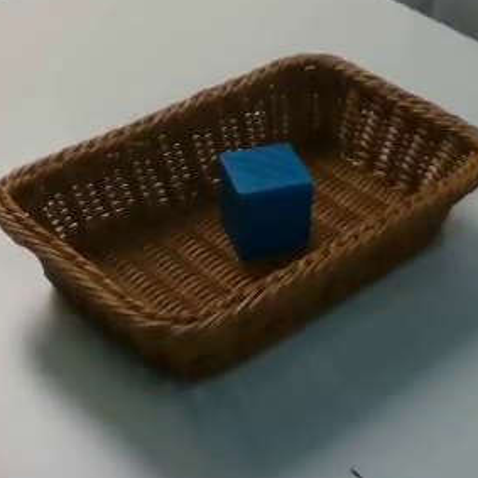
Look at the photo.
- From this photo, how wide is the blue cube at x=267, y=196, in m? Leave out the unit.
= 0.061
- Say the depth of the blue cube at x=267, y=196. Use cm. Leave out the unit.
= 64.5
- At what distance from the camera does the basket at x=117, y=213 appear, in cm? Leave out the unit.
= 69.1
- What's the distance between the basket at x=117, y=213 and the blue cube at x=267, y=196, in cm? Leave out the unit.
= 11.3
